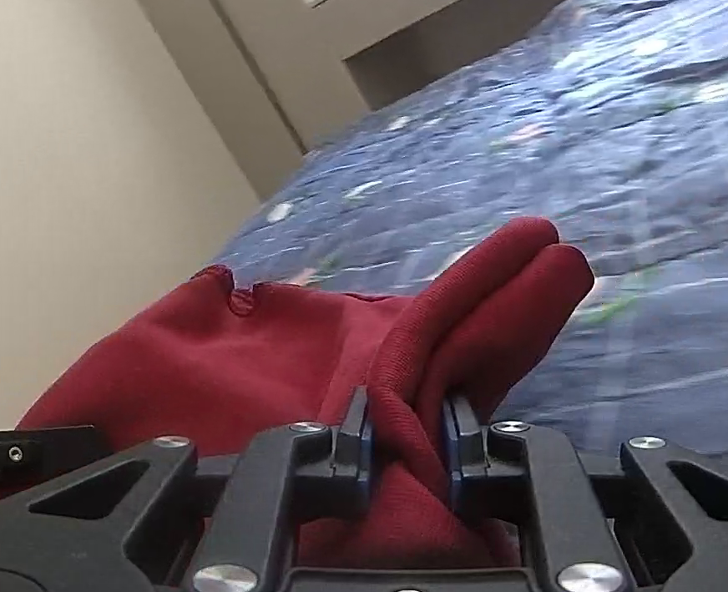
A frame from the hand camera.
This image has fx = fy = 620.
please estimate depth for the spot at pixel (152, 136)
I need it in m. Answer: About 1.806 meters from the camera.
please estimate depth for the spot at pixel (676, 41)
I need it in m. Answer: About 0.603 meters from the camera.
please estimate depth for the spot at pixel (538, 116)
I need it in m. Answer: About 0.687 meters from the camera.
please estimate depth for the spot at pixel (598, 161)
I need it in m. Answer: About 0.462 meters from the camera.
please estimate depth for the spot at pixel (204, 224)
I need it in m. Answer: About 1.894 meters from the camera.
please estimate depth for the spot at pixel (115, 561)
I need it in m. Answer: About 0.060 meters from the camera.
